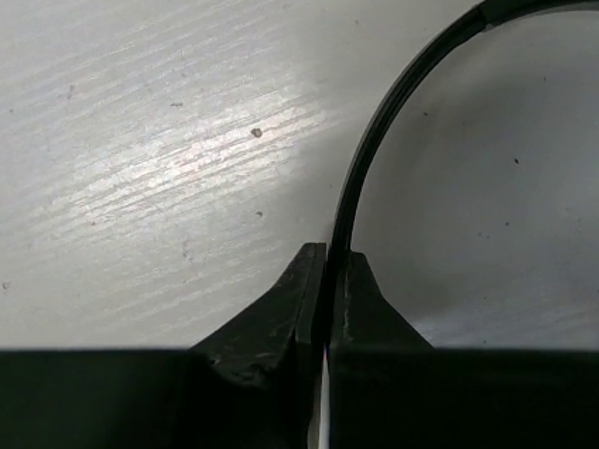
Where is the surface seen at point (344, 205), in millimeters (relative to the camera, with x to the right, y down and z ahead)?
(12, -5, 148)

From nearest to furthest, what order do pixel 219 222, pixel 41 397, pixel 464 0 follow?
1. pixel 41 397
2. pixel 464 0
3. pixel 219 222

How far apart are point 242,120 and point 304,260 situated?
0.154 ft

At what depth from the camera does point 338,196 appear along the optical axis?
0.157 metres

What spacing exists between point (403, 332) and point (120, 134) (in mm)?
106

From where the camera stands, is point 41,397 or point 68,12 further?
point 68,12

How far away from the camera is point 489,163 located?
0.150 m

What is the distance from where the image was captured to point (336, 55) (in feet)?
0.487

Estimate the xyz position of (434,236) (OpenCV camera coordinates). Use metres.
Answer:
(0.039, 0.003, 0.156)

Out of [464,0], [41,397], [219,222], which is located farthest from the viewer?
[219,222]

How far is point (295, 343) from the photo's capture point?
87 mm

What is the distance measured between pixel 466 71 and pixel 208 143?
7.4cm

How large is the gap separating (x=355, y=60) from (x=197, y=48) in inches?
1.70

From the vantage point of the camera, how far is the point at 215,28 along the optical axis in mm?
150

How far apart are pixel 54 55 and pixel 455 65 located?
0.110m

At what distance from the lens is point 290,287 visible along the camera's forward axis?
113 millimetres

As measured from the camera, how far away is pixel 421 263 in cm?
15.8

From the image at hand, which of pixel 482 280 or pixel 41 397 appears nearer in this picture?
pixel 41 397

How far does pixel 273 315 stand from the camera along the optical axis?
0.098m

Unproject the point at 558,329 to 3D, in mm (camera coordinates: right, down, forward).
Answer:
(76, 31, 158)

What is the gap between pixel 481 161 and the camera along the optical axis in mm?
150

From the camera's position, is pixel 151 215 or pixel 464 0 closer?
pixel 464 0

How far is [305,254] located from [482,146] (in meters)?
0.058
